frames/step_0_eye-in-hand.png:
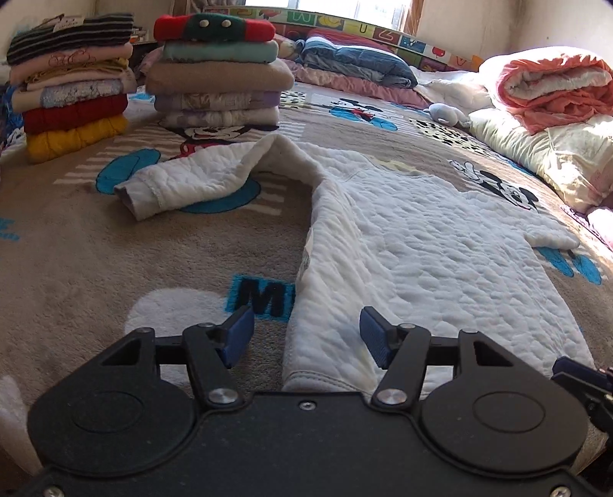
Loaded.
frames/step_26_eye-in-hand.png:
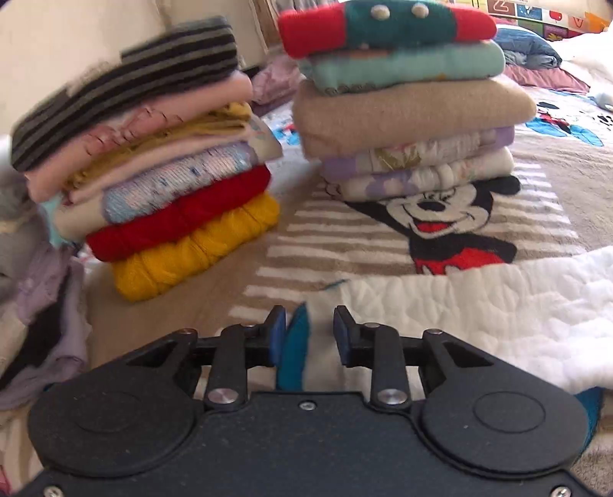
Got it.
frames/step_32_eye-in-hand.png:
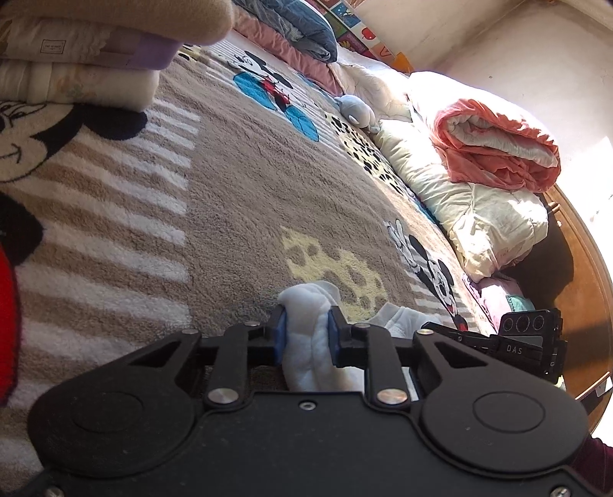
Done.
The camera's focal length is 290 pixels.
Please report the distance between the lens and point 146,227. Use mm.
129 mm
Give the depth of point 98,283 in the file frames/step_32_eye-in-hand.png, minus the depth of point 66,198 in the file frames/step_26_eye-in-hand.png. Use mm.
-79 mm
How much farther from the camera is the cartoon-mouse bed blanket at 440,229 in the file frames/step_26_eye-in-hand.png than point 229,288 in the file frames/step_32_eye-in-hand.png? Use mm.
81 mm
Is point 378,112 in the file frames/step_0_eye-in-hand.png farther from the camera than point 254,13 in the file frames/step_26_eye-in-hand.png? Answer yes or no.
No
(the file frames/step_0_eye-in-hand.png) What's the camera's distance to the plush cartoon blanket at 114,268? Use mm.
170 mm
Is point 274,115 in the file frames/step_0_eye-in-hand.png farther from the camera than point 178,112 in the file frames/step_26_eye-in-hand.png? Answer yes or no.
Yes
